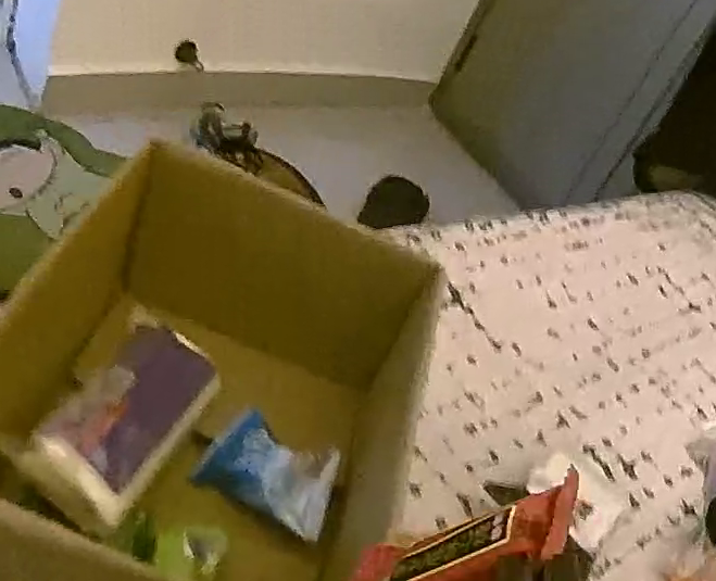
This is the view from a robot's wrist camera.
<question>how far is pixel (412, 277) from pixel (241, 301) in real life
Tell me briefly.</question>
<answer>Just about 89mm.</answer>
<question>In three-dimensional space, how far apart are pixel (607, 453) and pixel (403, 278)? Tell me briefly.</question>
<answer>I'd say 179mm.</answer>
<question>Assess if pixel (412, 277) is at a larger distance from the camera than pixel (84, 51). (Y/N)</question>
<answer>N</answer>
